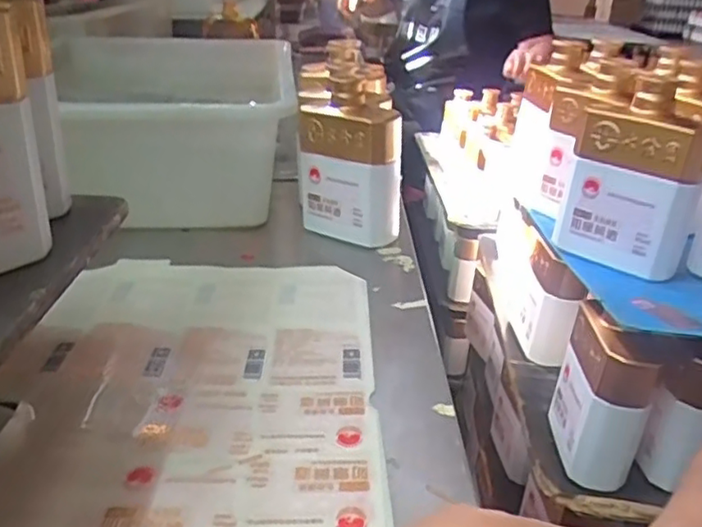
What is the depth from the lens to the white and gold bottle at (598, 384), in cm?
57.9
